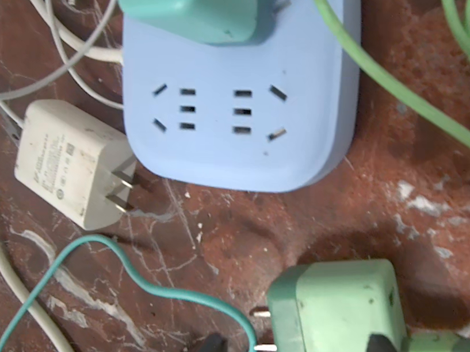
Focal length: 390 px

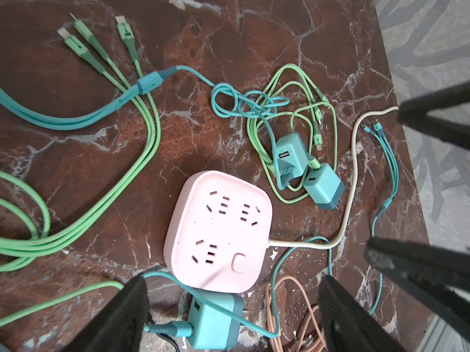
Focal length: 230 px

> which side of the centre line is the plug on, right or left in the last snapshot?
Right.
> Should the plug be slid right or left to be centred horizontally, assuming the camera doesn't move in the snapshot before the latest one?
Right.
